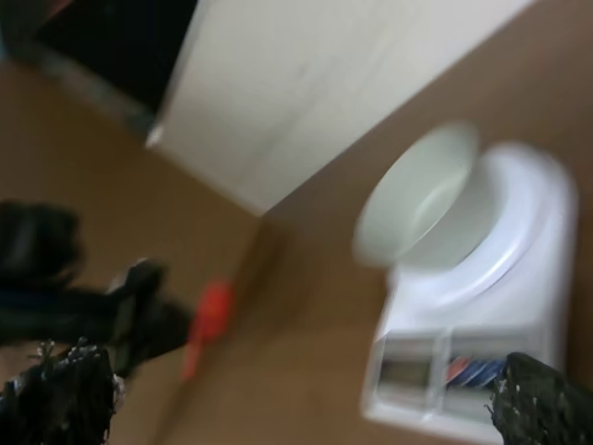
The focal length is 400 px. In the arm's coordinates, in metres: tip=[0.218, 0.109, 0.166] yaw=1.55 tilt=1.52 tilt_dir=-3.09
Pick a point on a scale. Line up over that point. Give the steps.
Scale: pixel (471, 310)
Spot straight below the gripper: below the image
Gap right in the image: about -0.023 m
Gap up in the image: about 0.148 m
Image right, in the arm's axes = (cos(yaw), sin(yaw)) = (cos(1.55), sin(1.55)) = (0.021, 1.000)
Image up, in the arm's axes = (-sin(yaw), cos(yaw)) = (-1.000, 0.021)
Move = gap right * image right + gap up * image up = -0.023 * (0.021, 1.000) + 0.148 * (-1.000, 0.021) = (-0.148, -0.020) m
Target = tip + move = (0.218, 0.109) + (-0.148, -0.020) = (0.070, 0.089) m
Distance to move = sqrt((-0.148)^2 + (-0.020)^2) = 0.149 m
Lined up before moving (within 0.02 m)? 0.149 >= 0.02, so no
